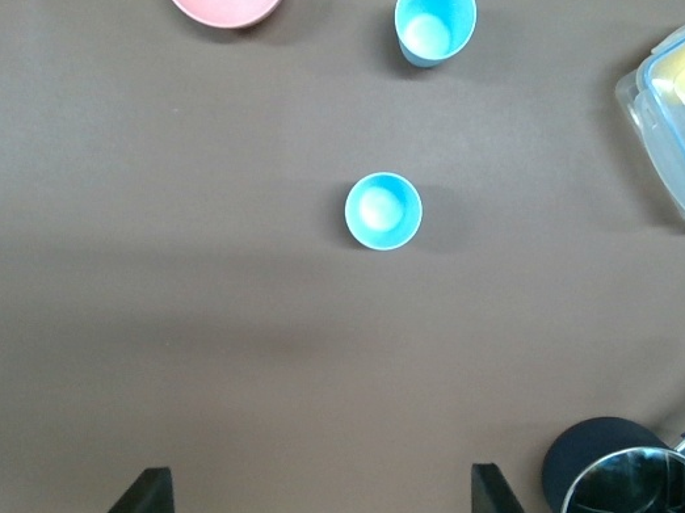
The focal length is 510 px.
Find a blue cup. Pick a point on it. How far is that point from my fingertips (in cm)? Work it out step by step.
Where the fingertips would meet: pixel (324, 471), depth: about 16.4 cm
Blue cup: pixel (435, 8), depth: about 52.4 cm
Ahead = object depth - fingertip depth = 52.4 - 16.4 = 36.0 cm
Right of the fingertips: about 9.1 cm
Down from the fingertips: about -34.9 cm
Total distance = sqrt(ahead^2 + right^2 + down^2) = sqrt(36.0^2 + 9.1^2 + (-34.9)^2) = 51.0 cm
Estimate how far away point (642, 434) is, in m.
0.582
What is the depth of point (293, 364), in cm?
62.8
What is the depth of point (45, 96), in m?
0.578
